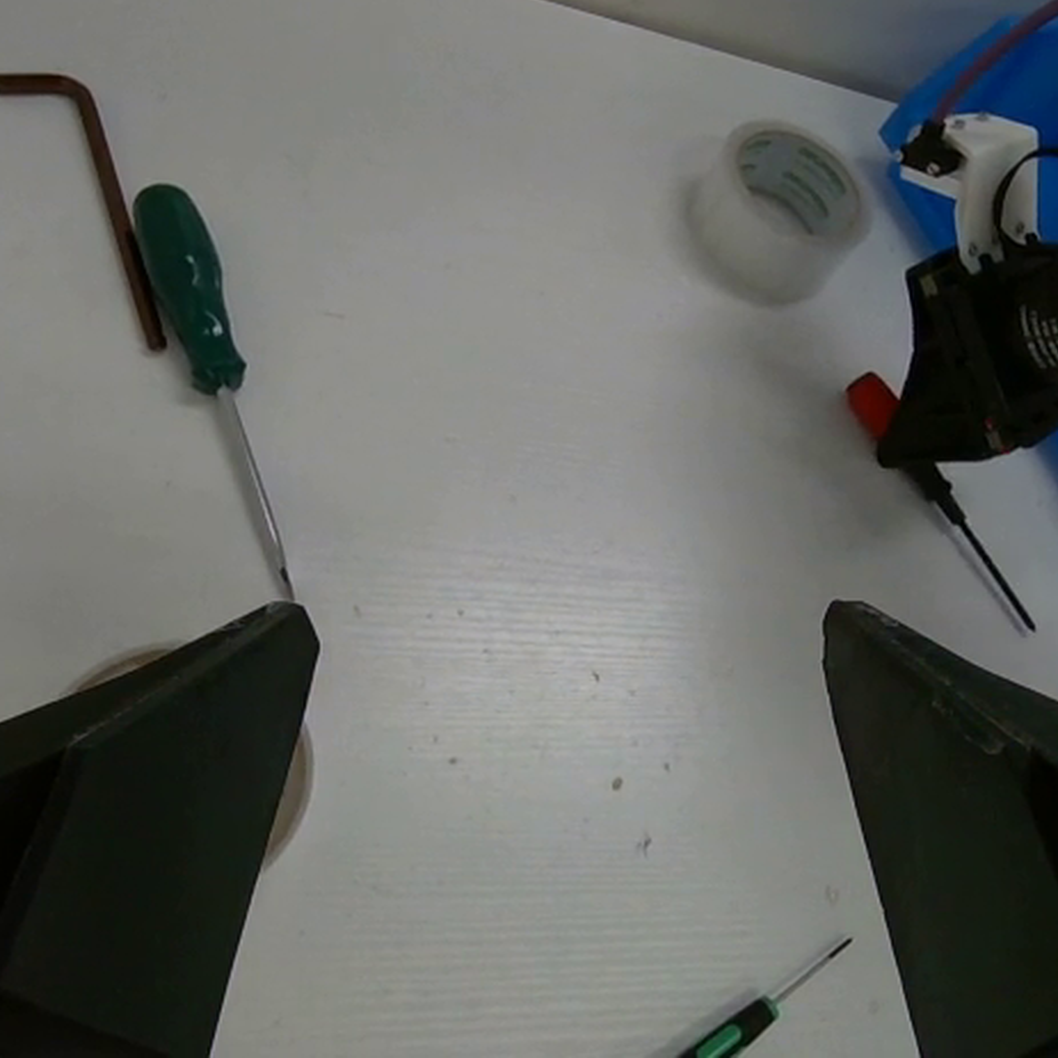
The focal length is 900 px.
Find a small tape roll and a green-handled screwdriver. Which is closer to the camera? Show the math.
Small tape roll: pixel (780, 190), depth ≈ 55.6 cm
Green-handled screwdriver: pixel (174, 245), depth ≈ 38.0 cm
Comparison: 38.0 < 55.6
Answer: green-handled screwdriver
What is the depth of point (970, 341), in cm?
40.1
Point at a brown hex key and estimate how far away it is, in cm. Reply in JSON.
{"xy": [19, 81], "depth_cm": 41.1}
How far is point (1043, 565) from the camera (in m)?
0.510
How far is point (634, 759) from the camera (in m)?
0.383
